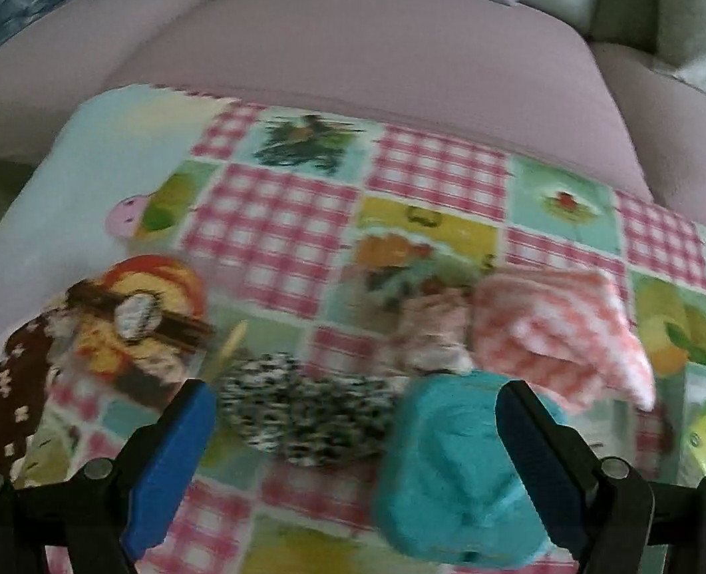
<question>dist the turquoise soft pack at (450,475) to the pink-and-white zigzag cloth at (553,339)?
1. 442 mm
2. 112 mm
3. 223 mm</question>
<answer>2</answer>
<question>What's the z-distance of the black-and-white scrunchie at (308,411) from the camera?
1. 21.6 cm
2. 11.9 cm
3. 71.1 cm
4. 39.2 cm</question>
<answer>1</answer>
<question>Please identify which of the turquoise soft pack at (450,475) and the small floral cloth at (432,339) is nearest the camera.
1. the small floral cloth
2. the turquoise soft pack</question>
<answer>2</answer>
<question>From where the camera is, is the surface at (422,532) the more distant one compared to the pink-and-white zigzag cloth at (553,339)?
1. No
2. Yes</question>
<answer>1</answer>
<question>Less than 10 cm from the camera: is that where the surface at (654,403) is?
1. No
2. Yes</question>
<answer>1</answer>
